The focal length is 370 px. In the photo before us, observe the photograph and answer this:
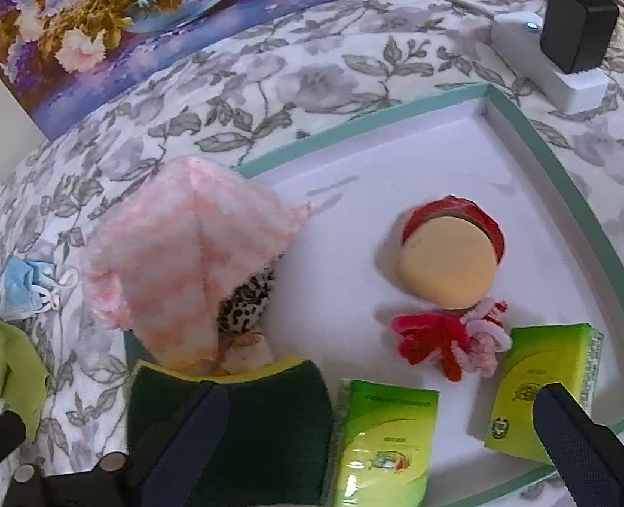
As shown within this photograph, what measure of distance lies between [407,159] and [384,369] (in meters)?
0.139

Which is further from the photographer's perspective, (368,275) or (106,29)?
(106,29)

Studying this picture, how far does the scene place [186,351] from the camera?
0.538 ft

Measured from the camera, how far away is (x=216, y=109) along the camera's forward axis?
329mm

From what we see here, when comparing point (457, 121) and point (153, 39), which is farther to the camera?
point (153, 39)

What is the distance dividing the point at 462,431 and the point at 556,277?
10.3cm

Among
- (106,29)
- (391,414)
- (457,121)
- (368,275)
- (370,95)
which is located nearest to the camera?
(391,414)

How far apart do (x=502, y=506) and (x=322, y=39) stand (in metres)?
0.407

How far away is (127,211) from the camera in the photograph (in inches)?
7.12

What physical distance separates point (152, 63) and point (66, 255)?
0.267 m

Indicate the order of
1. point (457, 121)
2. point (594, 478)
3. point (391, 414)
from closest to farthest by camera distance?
point (594, 478) → point (391, 414) → point (457, 121)

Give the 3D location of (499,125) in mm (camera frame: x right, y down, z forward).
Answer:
(128, -93, 223)

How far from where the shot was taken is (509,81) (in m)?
0.248

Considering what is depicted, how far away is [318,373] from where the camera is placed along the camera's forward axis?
0.164 meters

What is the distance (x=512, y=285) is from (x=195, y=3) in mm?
449

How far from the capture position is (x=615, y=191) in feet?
0.605

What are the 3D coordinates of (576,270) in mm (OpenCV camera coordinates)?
(152, 8, 172)

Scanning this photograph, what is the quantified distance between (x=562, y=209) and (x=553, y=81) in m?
0.119

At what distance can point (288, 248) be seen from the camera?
0.776 ft

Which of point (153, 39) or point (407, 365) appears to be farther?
point (153, 39)

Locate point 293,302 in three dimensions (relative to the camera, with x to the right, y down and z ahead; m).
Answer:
(-0.012, 0.030, 0.221)

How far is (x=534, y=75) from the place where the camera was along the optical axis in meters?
0.236

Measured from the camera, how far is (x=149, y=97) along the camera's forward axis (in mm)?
395
